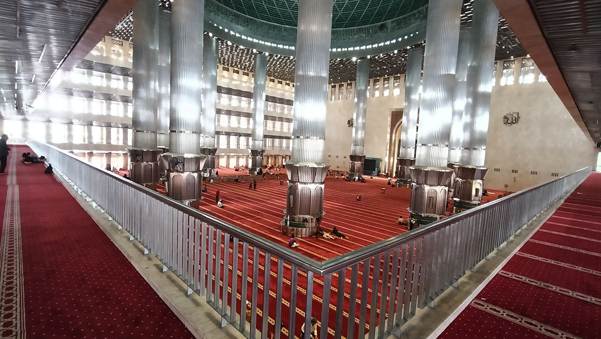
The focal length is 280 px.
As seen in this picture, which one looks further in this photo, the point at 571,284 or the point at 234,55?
the point at 234,55

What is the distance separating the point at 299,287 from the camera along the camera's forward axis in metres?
3.44

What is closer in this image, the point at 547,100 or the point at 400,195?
the point at 400,195

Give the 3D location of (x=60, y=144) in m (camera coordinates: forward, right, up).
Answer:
(16.71, -14.35, 1.52)

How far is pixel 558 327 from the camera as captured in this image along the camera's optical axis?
201 cm

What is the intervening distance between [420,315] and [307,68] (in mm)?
5182

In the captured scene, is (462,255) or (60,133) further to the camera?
(60,133)

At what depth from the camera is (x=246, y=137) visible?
2506 cm

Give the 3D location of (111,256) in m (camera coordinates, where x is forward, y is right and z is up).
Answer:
(3.01, -2.03, -0.93)

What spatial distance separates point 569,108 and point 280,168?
18977 mm

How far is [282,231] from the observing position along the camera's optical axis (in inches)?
241

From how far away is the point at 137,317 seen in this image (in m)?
2.01

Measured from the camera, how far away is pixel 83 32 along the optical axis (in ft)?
14.9

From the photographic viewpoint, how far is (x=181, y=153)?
725 centimetres

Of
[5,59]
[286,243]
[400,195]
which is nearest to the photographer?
[286,243]

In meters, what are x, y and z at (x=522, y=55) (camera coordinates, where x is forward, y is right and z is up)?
(14.90, 11.84, 6.08)

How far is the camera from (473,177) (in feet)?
29.5

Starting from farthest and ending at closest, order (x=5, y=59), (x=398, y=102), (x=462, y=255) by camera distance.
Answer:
(x=398, y=102), (x=5, y=59), (x=462, y=255)

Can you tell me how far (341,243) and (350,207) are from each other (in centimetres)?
375

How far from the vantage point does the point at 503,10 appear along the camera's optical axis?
288cm

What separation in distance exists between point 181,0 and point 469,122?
9.38 m

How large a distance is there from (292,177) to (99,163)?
1809 centimetres

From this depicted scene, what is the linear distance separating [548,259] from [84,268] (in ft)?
16.8
